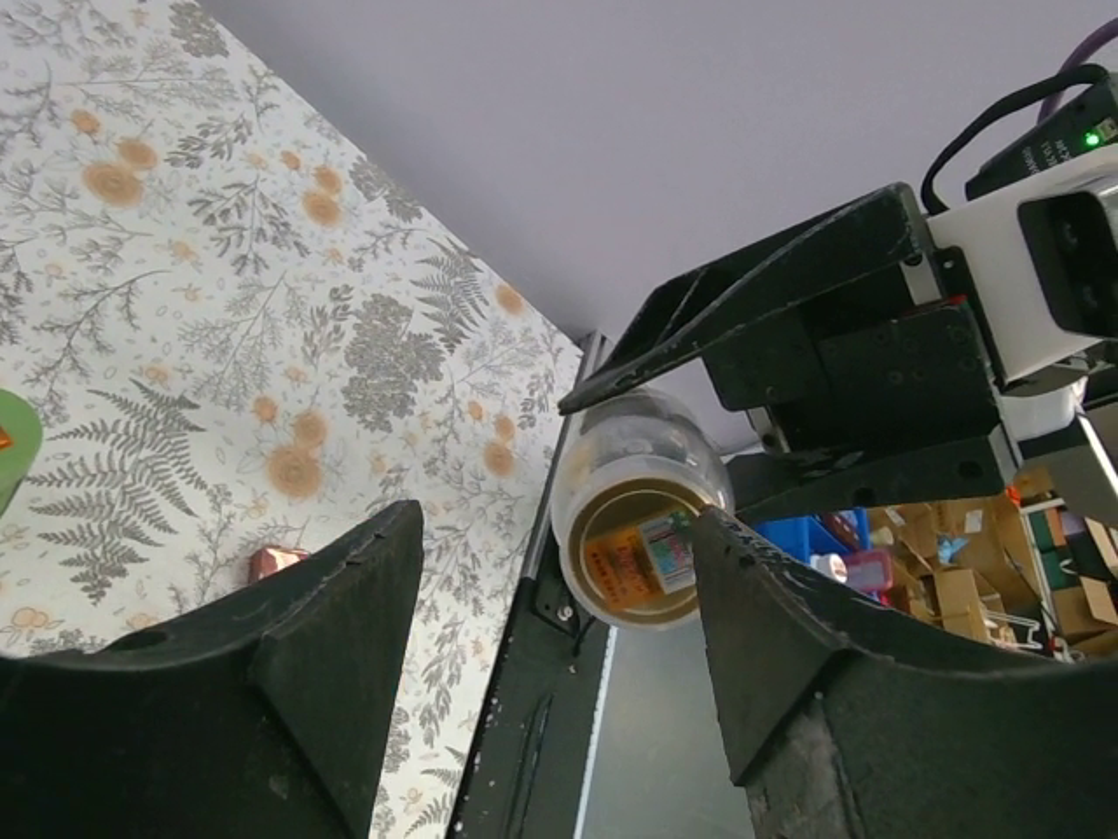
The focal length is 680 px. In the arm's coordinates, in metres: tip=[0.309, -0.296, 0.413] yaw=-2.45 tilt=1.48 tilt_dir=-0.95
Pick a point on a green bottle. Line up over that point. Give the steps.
Green bottle: at (21, 429)
Spot straight below the gripper: (100, 734)
Offset right in the picture ≈ -0.100 m
Offset up in the picture ≈ 0.117 m
Picture right, in the arm's axes = (cos(yaw), sin(yaw)) = (cos(-2.45), sin(-2.45)) = (-0.770, -0.638)
Picture up, in the arm's axes = (-sin(yaw), cos(yaw)) = (0.638, -0.770)
Move = offset right × picture right + offset up × picture up = -0.100 × (-0.770, -0.638) + 0.117 × (0.638, -0.770) = (0.152, -0.026) m
Target = tip + move = (0.309, -0.296) + (0.152, -0.026) = (0.461, -0.322) m
Length of the move = √(0.152² + (-0.026)²) = 0.154 m
Already lined up (within 0.02 m)? 0.154 ≥ 0.02, so no
